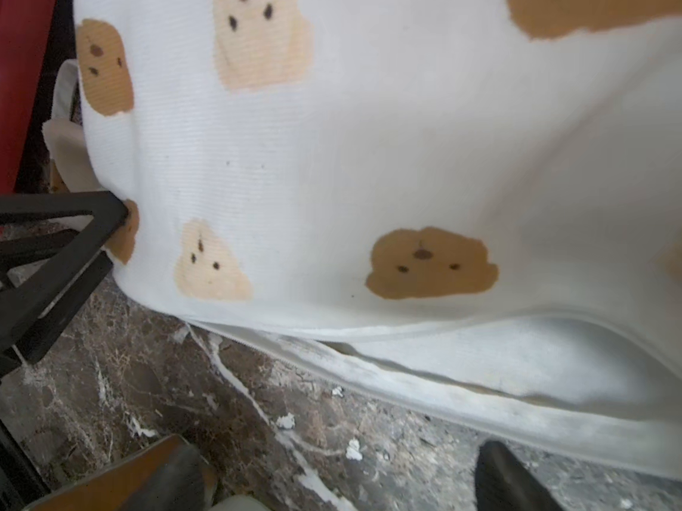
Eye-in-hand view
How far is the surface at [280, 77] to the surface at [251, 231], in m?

roughly 0.056 m

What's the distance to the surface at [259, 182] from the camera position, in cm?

Maybe 15.2 cm.

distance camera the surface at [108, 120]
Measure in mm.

It's roughly 185 mm from the lens.

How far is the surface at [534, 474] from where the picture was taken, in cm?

Its depth is about 15.4 cm.

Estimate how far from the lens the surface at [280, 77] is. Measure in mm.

It's about 135 mm away.

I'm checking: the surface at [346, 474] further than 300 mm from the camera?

no

